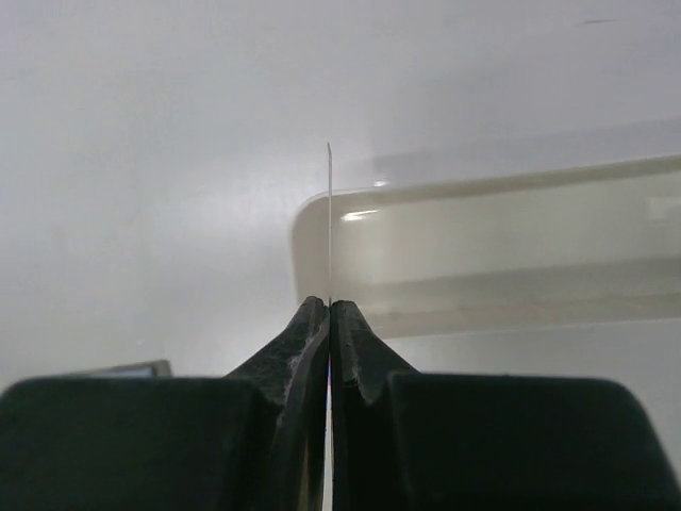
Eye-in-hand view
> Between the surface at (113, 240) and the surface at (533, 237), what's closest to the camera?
The surface at (533, 237) is the nearer one.
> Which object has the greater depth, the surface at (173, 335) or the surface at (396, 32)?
The surface at (173, 335), it's more distant.
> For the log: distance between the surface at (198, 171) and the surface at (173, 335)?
Approximately 15.1 cm.
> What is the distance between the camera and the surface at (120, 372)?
It's 39.2 cm away.
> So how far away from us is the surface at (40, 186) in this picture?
Somewhere near 39.4 cm.
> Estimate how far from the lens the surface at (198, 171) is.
36.7 cm.
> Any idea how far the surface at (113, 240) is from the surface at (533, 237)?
Around 36.7 cm.
